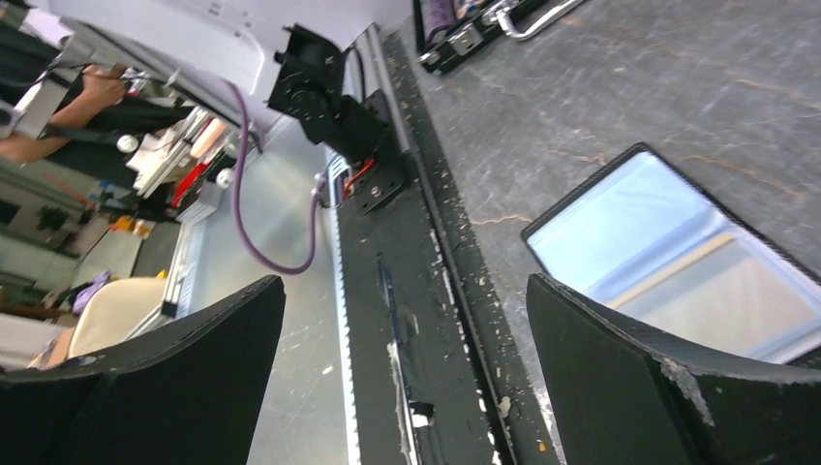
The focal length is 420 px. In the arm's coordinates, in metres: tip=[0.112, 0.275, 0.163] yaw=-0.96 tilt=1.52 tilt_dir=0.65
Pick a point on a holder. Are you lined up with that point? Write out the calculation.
Holder: pixel (669, 263)
Where the gripper would land, going straight down: (568, 380)
Error right in the image ≈ 0.074 m
Error up in the image ≈ 0.048 m
Image right, in the arm's axes = (cos(yaw), sin(yaw)) = (cos(-0.96), sin(-0.96)) = (0.574, -0.819)
Image up, in the arm's axes = (-sin(yaw), cos(yaw)) = (0.819, 0.574)
Move = error right * image right + error up * image up = 0.074 * (0.574, -0.819) + 0.048 * (0.819, 0.574) = (0.082, -0.033) m
Target = tip + move = (0.112, 0.275) + (0.082, -0.033) = (0.194, 0.242) m
Length of the move = sqrt(0.082^2 + (-0.033)^2) = 0.088 m
Lined up (within 0.02 m)? 0.088 >= 0.02, so no
